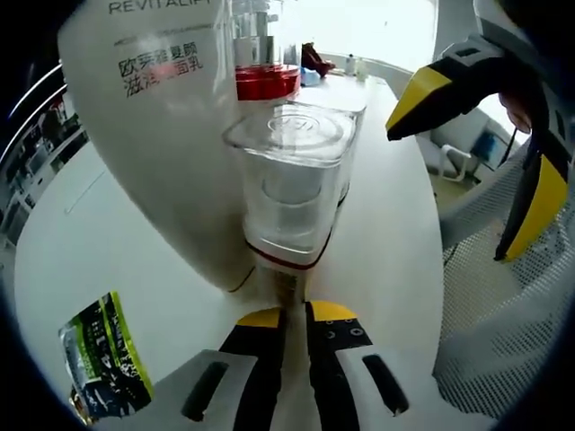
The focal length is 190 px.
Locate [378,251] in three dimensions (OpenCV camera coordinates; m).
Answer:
(0.079, 0.033, 0.157)

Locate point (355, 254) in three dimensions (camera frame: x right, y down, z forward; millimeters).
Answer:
(55, 34, 156)

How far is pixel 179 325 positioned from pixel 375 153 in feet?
1.06

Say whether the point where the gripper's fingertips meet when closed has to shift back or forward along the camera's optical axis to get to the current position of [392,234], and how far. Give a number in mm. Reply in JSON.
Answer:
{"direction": "forward", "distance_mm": 45}

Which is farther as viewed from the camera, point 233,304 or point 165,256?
point 165,256

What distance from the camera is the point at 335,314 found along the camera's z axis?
80mm

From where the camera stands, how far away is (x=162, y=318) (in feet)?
0.36

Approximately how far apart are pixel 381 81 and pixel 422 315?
1.52m

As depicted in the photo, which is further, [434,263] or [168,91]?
[434,263]

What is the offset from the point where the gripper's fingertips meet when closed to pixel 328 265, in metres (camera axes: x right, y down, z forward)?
(0.033, -0.010, 0.025)

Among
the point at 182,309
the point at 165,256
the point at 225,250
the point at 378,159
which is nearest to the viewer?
the point at 225,250

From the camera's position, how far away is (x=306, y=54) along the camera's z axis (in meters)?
0.62

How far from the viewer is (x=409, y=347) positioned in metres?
0.10

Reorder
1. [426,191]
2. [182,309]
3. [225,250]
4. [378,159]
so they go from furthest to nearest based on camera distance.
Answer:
[378,159]
[426,191]
[182,309]
[225,250]

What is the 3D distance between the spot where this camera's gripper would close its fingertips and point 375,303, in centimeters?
7.1

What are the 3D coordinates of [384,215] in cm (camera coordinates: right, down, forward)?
(9.8, 0.1, 18.5)

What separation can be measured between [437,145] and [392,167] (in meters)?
1.42

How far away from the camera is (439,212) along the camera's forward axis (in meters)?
0.19

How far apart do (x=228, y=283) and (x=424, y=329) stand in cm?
15.6

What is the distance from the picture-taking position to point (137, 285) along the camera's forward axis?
12.3 centimetres

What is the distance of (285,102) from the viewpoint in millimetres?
67

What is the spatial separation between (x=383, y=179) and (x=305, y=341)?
209 mm

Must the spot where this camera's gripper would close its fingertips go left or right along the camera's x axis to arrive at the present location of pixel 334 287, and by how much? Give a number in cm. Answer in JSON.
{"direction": "right", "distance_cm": 3.6}

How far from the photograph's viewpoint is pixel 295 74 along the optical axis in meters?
0.07

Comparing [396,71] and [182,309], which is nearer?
[182,309]

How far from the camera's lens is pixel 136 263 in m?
0.14

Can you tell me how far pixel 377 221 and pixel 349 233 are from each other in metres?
0.04
